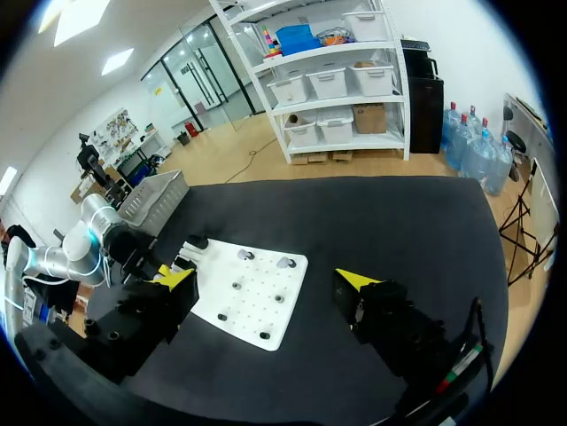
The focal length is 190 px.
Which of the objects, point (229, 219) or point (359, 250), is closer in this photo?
point (359, 250)

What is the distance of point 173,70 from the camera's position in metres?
2.92

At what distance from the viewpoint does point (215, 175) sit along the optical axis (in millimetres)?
2266

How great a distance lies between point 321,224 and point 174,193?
1.556 ft

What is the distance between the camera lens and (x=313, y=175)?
1.60 meters

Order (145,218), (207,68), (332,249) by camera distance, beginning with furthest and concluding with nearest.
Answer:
(207,68)
(145,218)
(332,249)

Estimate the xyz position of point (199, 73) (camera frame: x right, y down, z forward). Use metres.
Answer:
(-1.489, -2.760, 2.928)

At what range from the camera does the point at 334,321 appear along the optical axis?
0.21 metres

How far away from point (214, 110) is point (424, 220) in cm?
427.0

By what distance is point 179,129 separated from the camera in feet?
13.74

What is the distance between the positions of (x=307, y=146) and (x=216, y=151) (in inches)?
67.64

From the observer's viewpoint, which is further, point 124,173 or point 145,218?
point 124,173

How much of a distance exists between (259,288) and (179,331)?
0.19 metres

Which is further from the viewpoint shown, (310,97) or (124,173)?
(124,173)

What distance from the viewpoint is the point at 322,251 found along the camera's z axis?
0.950ft

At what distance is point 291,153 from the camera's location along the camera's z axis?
1.74 metres

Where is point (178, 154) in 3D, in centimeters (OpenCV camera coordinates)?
(-203.3, -113.6, 361.3)

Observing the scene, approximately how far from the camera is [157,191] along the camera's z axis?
73.2 cm

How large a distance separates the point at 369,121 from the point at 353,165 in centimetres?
42.7

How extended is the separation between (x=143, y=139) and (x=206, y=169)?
8.530ft

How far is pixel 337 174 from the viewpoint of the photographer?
1.50m

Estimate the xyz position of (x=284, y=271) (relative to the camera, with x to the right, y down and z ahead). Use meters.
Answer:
(0.020, 0.101, 0.285)

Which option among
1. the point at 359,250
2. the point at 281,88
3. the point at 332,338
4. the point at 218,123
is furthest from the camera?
the point at 218,123
